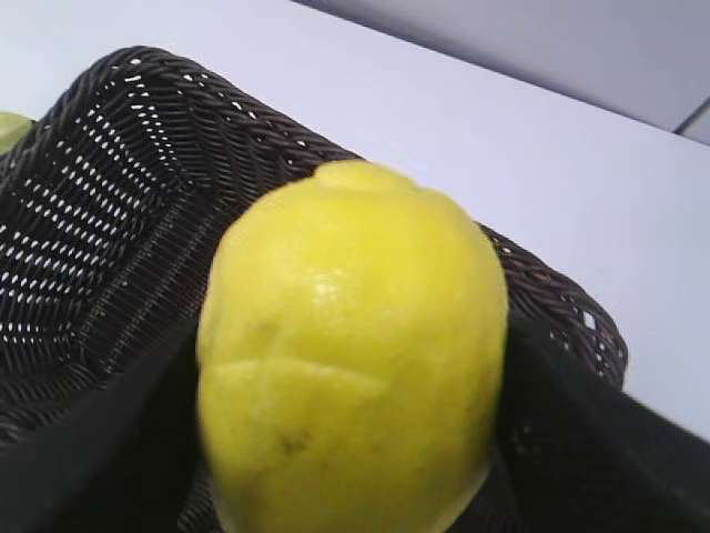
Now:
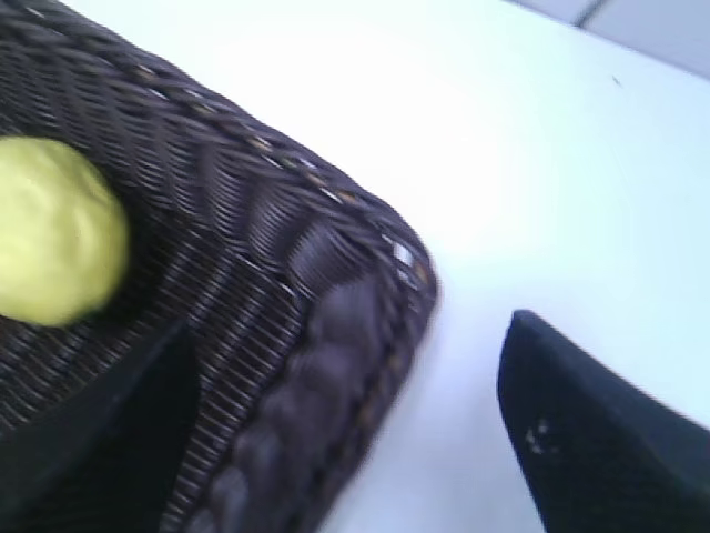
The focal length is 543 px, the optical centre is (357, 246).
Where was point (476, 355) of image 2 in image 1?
hidden
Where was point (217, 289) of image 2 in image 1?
hidden
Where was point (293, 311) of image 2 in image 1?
hidden
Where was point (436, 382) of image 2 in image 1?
hidden
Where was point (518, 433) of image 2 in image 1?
on the gripper
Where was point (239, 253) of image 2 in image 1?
hidden
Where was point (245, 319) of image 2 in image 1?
hidden
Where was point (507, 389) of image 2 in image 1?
on the gripper
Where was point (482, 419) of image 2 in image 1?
hidden
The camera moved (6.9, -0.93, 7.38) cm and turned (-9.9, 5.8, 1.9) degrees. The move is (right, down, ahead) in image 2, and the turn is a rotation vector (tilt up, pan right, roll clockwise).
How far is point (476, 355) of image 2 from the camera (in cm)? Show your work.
In image 1: hidden, so can't triangulate
Depth by eye ≈ 25.0 cm
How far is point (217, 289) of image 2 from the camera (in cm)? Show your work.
In image 1: hidden, so can't triangulate
Depth by eye ≈ 23.7 cm
